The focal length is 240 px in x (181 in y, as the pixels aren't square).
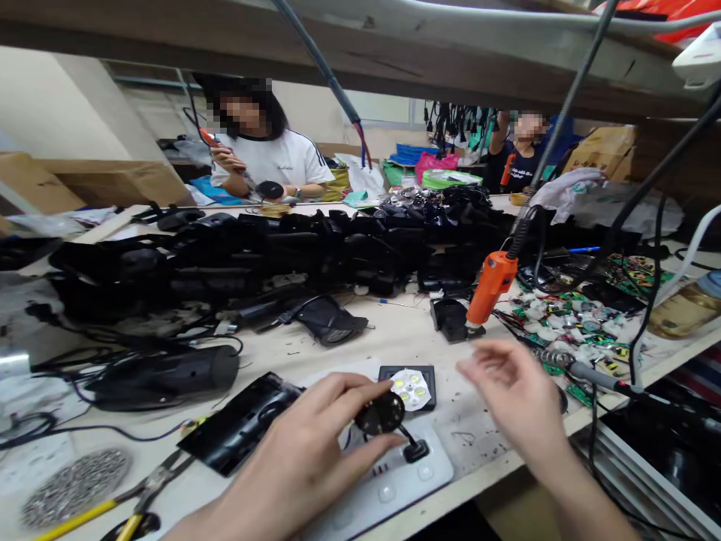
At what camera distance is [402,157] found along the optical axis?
258.6 centimetres

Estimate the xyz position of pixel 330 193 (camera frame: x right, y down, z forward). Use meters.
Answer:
(-0.189, -0.734, 1.849)

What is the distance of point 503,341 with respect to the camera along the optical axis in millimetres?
217

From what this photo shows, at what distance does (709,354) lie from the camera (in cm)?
60.7

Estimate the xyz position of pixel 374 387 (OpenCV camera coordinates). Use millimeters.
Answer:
(15, 141, 223)

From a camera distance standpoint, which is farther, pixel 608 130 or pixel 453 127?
pixel 608 130

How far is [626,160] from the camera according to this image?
841mm

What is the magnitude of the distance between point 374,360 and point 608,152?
1658 mm

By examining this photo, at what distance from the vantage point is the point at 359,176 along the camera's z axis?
2.750m

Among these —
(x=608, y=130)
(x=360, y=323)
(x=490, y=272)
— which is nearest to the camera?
(x=490, y=272)

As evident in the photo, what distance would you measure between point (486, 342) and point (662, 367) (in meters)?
0.411

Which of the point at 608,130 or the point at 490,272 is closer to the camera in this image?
the point at 490,272

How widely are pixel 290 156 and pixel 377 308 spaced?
1.032m

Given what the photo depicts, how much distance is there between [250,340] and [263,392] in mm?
142

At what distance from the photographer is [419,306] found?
0.499 meters

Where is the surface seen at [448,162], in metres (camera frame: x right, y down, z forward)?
(0.814, -1.343, 2.073)

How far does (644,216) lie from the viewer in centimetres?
58.7

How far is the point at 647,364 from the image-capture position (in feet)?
0.972

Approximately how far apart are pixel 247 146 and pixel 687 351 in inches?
61.29

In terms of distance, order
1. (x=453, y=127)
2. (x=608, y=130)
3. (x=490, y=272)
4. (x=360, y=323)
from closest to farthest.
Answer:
1. (x=490, y=272)
2. (x=360, y=323)
3. (x=453, y=127)
4. (x=608, y=130)

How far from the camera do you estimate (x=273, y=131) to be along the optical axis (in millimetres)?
1073

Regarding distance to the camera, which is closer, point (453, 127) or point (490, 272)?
point (490, 272)

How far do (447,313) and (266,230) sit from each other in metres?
0.568
